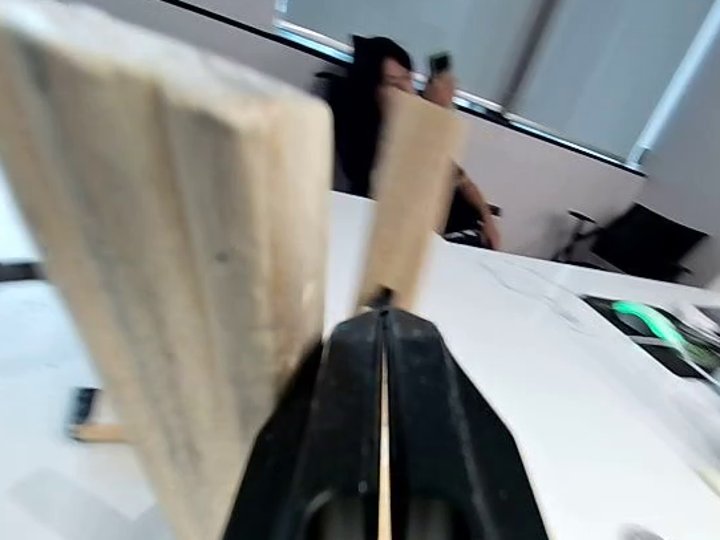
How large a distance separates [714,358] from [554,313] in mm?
310

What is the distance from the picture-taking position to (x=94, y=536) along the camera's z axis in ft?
0.628

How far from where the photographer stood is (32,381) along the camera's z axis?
260 millimetres

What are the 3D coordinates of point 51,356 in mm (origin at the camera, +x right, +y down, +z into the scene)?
(-213, 60, 281)

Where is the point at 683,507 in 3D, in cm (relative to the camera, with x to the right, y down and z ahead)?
(29.2, 21.4, 33.5)

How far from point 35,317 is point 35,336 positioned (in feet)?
0.074

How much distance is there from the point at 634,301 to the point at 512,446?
3.248ft

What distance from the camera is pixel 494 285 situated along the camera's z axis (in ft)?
2.248

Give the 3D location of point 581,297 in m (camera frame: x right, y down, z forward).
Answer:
(0.431, 0.055, 0.772)

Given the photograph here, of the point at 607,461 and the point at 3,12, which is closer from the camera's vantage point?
the point at 3,12

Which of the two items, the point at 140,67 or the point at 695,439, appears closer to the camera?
the point at 140,67

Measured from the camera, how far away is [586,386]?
0.476 m

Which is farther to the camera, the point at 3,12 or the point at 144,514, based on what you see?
the point at 144,514

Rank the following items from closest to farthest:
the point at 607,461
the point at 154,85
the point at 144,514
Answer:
the point at 154,85
the point at 144,514
the point at 607,461

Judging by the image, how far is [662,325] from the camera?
690 mm

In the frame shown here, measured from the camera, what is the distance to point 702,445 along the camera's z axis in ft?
1.428

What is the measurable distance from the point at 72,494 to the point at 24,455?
37 millimetres

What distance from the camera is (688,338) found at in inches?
28.31

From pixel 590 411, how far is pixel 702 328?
0.582m

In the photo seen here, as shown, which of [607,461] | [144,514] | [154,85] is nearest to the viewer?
[154,85]

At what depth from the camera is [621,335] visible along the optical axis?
66.6 cm

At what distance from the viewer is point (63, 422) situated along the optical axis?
0.240m
